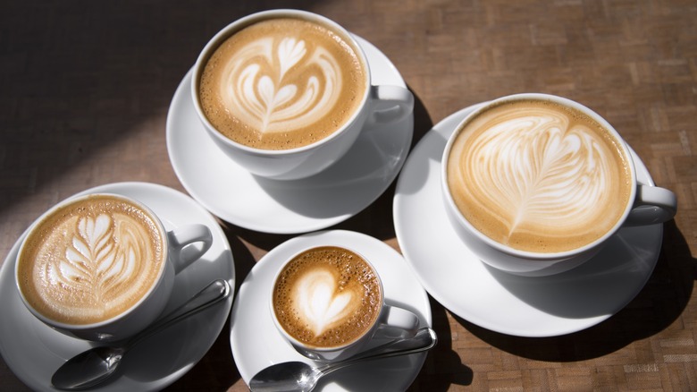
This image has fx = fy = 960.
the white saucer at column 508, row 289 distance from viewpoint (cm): 58.3
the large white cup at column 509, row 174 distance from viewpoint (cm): 56.7
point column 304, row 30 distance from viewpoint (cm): 62.0
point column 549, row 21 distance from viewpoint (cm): 69.6
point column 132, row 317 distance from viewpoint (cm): 55.4
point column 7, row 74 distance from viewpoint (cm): 68.8
